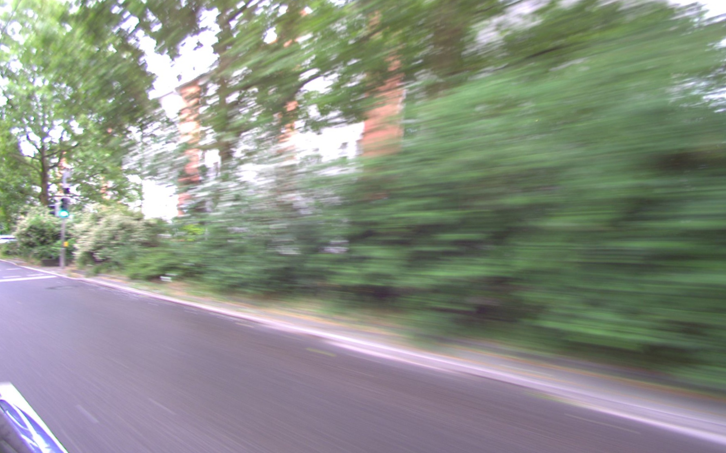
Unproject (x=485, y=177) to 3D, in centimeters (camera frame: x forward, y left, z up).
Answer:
(414, -124, 48)

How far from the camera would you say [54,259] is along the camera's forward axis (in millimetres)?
19335

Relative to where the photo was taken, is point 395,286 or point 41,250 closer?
point 395,286

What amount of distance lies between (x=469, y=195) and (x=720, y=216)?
218 cm

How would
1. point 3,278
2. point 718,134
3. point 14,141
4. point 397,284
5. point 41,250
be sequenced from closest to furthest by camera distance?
point 718,134 < point 397,284 < point 3,278 < point 41,250 < point 14,141

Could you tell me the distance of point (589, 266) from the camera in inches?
154

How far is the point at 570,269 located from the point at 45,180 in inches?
1186

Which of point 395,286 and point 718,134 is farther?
point 395,286

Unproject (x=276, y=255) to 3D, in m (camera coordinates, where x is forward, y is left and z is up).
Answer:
(8.26, 1.77, -0.57)

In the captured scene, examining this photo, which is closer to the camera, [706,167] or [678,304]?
[678,304]

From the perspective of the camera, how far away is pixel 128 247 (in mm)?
13242

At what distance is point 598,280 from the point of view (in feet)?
13.3

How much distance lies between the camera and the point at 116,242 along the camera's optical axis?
13.0 m

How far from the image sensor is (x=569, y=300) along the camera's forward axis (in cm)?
548

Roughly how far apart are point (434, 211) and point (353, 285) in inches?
110

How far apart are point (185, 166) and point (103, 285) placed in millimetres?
5254

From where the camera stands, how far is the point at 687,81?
324cm

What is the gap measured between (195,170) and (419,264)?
6.45 m

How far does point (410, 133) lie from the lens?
4.81m

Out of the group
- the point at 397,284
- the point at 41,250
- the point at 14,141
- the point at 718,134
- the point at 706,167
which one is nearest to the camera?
the point at 718,134

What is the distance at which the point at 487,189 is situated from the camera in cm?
426

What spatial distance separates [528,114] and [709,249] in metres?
1.85

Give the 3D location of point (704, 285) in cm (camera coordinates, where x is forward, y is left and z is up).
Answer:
(339, -280, -48)
